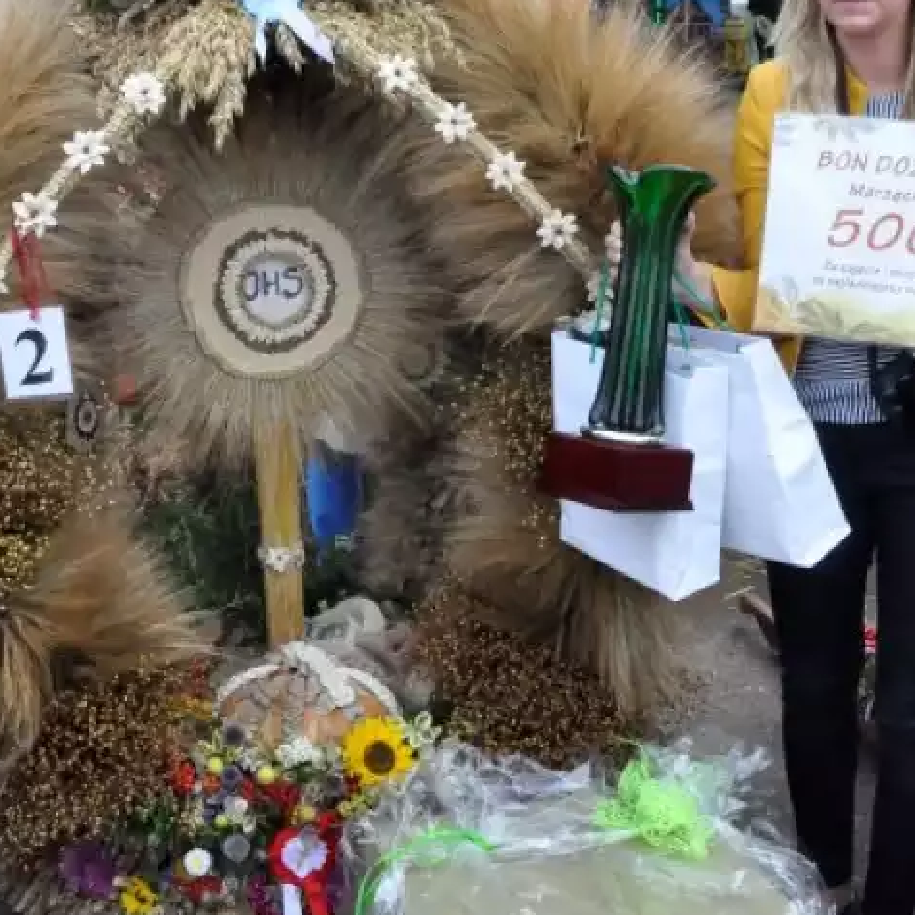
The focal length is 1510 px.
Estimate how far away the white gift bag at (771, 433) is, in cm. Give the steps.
Edge pixels: (733, 332), (792, 566)
True span ≈ 33.7 cm
Span in the image = sqrt((792 - 733)^2 + (566 - 332)^2) = 241 px
Depth = focal length * true span / span in the image = 1510 * 33.7 / 241 = 211.1 cm
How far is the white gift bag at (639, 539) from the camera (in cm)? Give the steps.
Edge pixels: (669, 346), (669, 602)
True span ≈ 36.9 cm
Span in the image = 602 - 346 = 256 px
Depth = focal length * true span / span in the image = 1510 * 36.9 / 256 = 217.7 cm
